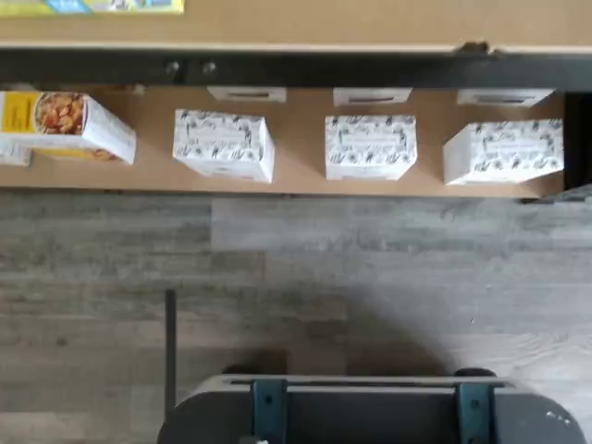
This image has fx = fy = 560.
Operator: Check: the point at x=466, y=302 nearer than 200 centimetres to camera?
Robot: yes
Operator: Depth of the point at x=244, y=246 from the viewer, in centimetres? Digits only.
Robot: 101.2
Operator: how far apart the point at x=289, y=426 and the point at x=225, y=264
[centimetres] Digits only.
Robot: 40.9
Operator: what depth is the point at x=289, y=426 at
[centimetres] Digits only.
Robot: 66.4
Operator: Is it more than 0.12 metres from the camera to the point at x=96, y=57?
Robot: yes
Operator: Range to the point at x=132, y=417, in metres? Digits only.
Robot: 1.008
